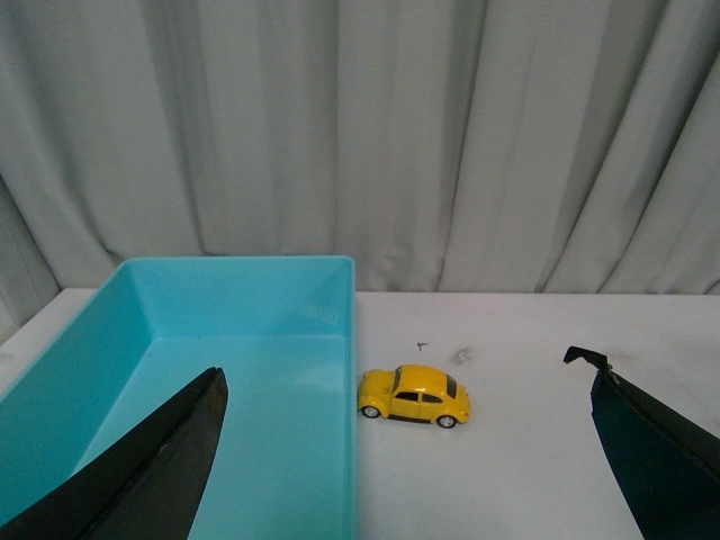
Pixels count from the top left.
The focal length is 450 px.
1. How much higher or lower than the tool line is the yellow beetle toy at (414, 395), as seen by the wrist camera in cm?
In the wrist camera image, the vertical offset of the yellow beetle toy at (414, 395) from the gripper's pointing line is 22.5 cm down.
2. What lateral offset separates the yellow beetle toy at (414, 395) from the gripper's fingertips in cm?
In the left-right direction, the yellow beetle toy at (414, 395) is displaced from the claw by 4.1 cm right.
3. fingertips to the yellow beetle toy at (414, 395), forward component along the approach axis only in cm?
The axial distance from the jaws to the yellow beetle toy at (414, 395) is 21.8 cm.
